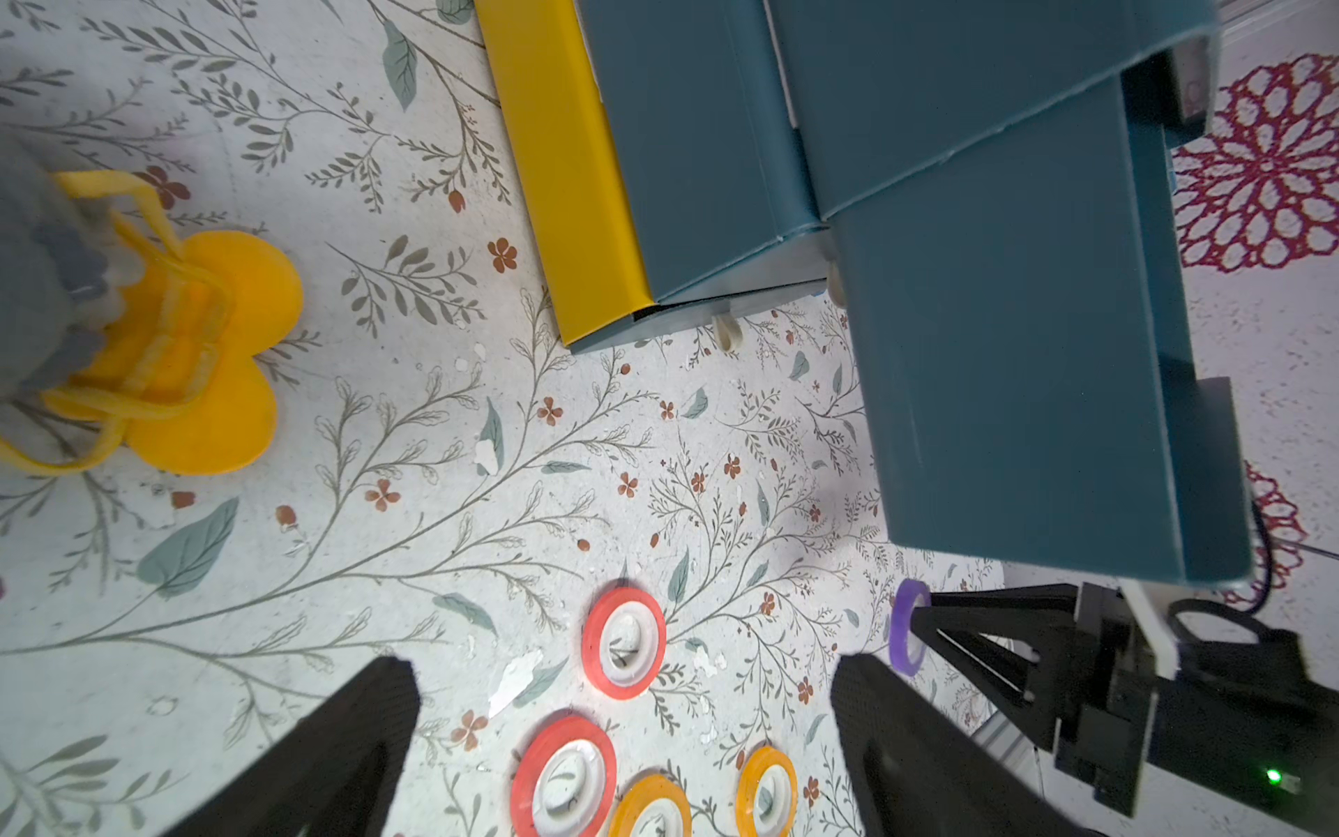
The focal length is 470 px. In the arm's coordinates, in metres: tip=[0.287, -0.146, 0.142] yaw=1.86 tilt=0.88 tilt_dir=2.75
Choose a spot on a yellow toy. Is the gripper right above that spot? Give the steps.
Yellow toy: at (174, 390)
Where the gripper would land: (444, 586)
Error right in the image ≈ -0.091 m
Error up in the image ≈ 0.068 m
Image right, in the arm's axes = (cos(yaw), sin(yaw)) = (cos(1.86), sin(1.86)) = (-0.285, 0.958)
Image up, in the arm's axes = (-sin(yaw), cos(yaw)) = (-0.958, -0.285)
Move = error right × image right + error up × image up = -0.091 × (-0.285, 0.958) + 0.068 × (-0.958, -0.285) = (-0.039, -0.107) m
Goal = tip + move = (0.287, -0.146) + (-0.039, -0.107) = (0.248, -0.253) m
Length of the move = √((-0.039)² + (-0.107)²) = 0.114 m
Lined up (within 0.02 m)? 0.114 ≥ 0.02, so no
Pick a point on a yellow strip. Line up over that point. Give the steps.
Yellow strip: at (560, 137)
Where the gripper would land: (444, 586)
Error right in the image ≈ 0.025 m
Error up in the image ≈ 0.185 m
Image right, in the arm's axes = (cos(yaw), sin(yaw)) = (cos(1.86), sin(1.86)) = (-0.285, 0.958)
Image up, in the arm's axes = (-sin(yaw), cos(yaw)) = (-0.958, -0.285)
Move = error right × image right + error up × image up = 0.025 × (-0.285, 0.958) + 0.185 × (-0.958, -0.285) = (-0.184, -0.029) m
Goal = tip + move = (0.287, -0.146) + (-0.184, -0.029) = (0.103, -0.175) m
Length of the move = √((-0.184)² + (-0.029)²) = 0.186 m
Lined up already (within 0.02 m)? 0.186 ≥ 0.02, so no
